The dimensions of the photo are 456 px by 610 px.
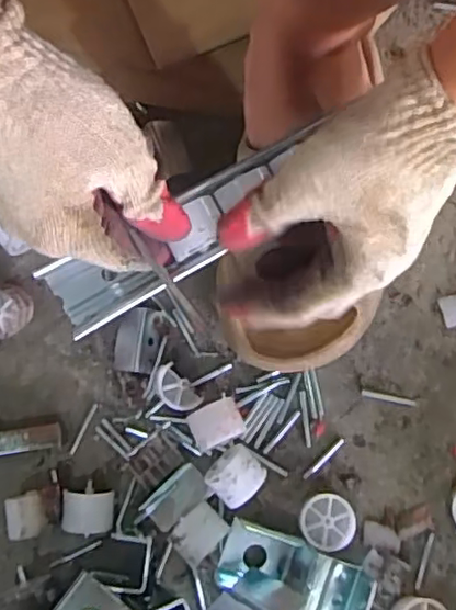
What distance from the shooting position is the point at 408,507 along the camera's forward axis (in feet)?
1.529

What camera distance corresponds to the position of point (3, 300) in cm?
46.1

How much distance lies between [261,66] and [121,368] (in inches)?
8.72

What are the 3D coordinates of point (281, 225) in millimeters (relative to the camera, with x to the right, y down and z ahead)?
(27, -40, 341)

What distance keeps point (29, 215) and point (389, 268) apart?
0.569 ft

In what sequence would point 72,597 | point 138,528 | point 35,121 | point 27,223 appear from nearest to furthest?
1. point 35,121
2. point 27,223
3. point 72,597
4. point 138,528

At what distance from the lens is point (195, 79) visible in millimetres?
514

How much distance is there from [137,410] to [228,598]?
13.3 centimetres

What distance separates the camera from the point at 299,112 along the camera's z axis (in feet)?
1.342

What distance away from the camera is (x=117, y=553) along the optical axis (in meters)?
0.463

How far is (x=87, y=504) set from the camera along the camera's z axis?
451 millimetres

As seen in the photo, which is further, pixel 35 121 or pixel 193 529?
pixel 193 529

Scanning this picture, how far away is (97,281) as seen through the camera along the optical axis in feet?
1.319

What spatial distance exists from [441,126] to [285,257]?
13.7cm

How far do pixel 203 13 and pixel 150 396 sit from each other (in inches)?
11.17

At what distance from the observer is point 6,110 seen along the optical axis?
0.282 metres

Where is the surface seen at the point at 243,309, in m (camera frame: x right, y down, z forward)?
(0.009, 0.003, 0.371)

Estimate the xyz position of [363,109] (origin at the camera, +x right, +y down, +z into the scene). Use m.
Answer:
(0.061, -0.088, 0.303)

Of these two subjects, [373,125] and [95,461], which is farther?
[95,461]

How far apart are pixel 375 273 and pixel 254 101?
159 millimetres

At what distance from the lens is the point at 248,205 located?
344mm

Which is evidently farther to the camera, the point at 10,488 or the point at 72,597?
the point at 10,488

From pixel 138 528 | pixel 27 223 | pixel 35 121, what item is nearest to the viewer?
pixel 35 121
